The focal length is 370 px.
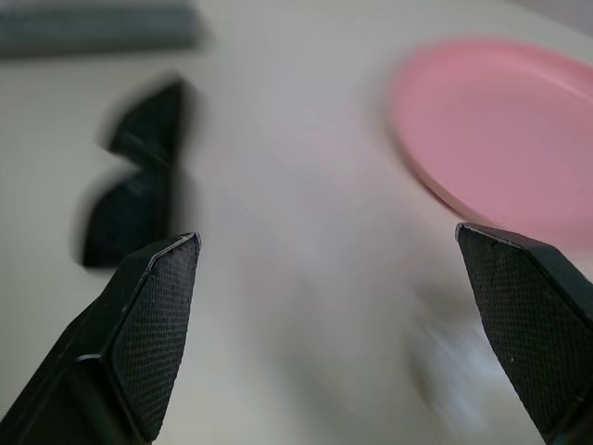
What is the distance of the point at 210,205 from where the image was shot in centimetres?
20.9

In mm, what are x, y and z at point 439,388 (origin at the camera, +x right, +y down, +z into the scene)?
(64, 73, 155)

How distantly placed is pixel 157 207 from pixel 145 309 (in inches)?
4.92

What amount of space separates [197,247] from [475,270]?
74 millimetres

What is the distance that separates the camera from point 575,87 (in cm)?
29.2

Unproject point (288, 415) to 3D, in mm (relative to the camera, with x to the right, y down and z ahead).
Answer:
(-1, 80, 147)

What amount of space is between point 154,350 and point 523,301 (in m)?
0.07

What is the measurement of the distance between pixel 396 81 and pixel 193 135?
166mm

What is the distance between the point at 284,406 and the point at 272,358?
0.80 inches

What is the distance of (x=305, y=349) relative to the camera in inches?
6.51

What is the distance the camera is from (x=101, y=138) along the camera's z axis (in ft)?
0.75

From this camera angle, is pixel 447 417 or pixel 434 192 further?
pixel 434 192

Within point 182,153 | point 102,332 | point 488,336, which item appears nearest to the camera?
point 102,332

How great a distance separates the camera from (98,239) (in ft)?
0.58

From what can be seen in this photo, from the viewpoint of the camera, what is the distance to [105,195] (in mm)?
188

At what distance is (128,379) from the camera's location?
0.199 ft

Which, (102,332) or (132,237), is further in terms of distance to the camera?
(132,237)

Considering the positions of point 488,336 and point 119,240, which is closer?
point 488,336

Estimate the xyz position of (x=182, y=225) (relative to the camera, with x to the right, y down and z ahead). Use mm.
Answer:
(-59, 3, 200)

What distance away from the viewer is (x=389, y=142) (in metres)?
0.25

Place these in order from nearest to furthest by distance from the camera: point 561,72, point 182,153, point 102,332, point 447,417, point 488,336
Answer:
point 102,332 → point 488,336 → point 447,417 → point 182,153 → point 561,72

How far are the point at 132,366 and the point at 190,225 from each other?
5.62 inches

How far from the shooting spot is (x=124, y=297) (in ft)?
0.21
